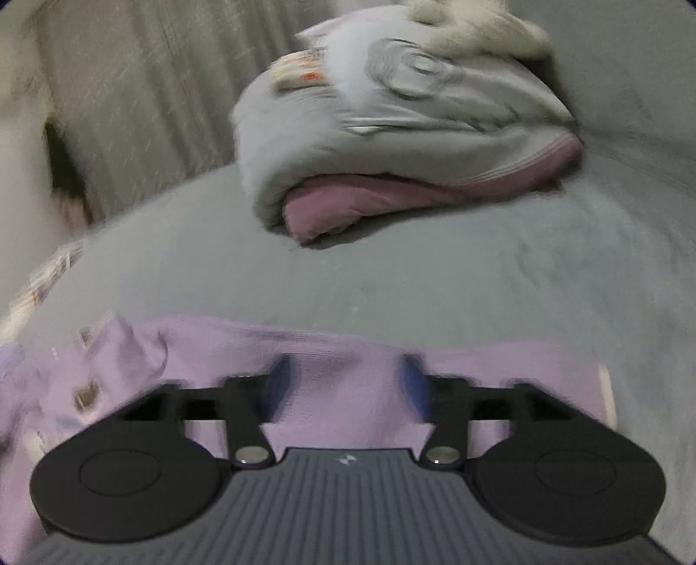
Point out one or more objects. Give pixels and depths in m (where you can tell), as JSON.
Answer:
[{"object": "lilac garment", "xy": [339, 374]}, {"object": "grey bed", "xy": [392, 270], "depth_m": 0.363}, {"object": "folded grey quilt", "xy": [393, 134], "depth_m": 0.393}]

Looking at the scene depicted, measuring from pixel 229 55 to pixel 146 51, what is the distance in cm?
67.6

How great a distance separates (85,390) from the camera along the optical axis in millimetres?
304

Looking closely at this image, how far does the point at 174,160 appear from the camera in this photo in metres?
2.076

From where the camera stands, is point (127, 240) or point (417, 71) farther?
point (127, 240)

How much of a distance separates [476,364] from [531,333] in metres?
0.060

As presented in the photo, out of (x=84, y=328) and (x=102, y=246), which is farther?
(x=102, y=246)

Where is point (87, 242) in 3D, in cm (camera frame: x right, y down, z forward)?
(-129.0, -20.7, 118.3)

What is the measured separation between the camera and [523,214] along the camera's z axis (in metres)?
0.381

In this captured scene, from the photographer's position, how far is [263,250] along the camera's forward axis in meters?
0.499

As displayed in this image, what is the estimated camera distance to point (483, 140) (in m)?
0.396

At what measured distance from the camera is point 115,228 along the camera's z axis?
1.128m

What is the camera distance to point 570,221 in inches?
13.30

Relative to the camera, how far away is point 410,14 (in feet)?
1.431

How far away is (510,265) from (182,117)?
2.445m

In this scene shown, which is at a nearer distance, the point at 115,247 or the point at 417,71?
the point at 417,71

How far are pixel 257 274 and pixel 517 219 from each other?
1.174 ft

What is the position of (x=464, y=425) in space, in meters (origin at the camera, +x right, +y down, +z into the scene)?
(0.026, 0.033, 0.068)
